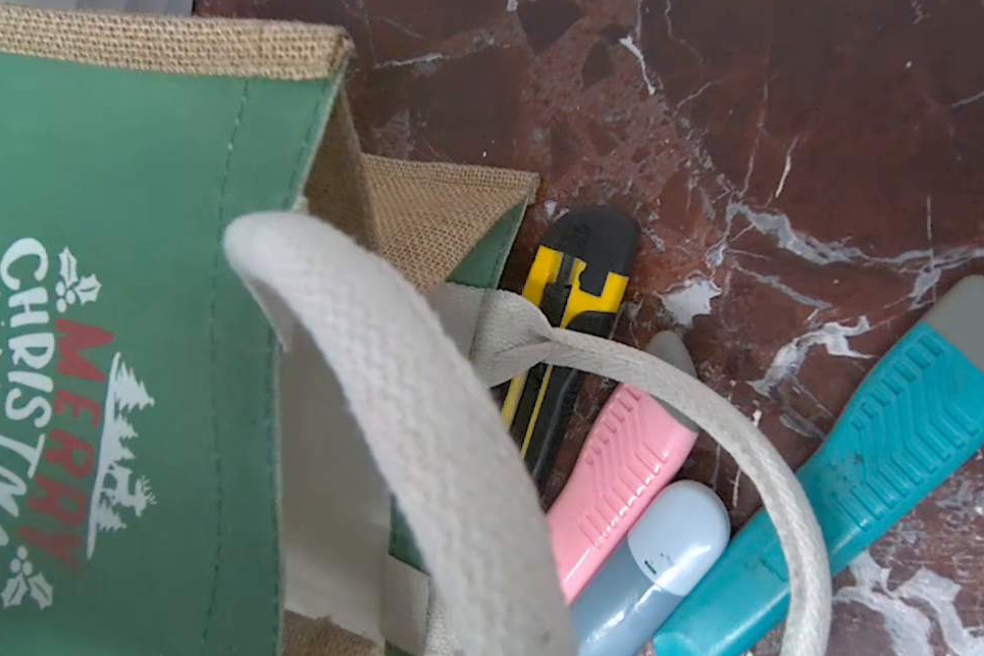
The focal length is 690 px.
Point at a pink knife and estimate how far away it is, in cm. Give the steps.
Pixel: (637, 439)
Edges: (570, 474), (637, 517)
Apparent span = sqrt((637 - 570)^2 + (517 - 474)^2) = 80 px
Physical span: about 2.9 cm
Distance from the camera = focal length * physical span / apparent span = 690 * 2.9 / 80 = 25.0 cm
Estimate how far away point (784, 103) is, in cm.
24.4
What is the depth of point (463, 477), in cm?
7.8
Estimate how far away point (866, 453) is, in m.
0.21
